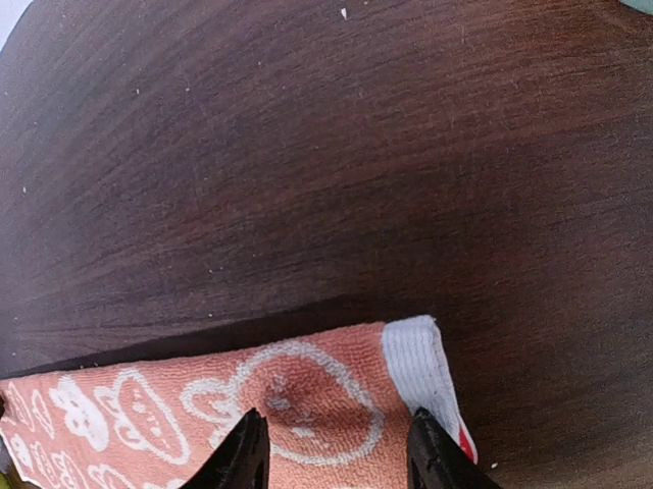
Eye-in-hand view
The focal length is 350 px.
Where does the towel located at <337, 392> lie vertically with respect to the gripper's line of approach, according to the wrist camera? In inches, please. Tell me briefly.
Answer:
0.5 inches up relative to the gripper axis.
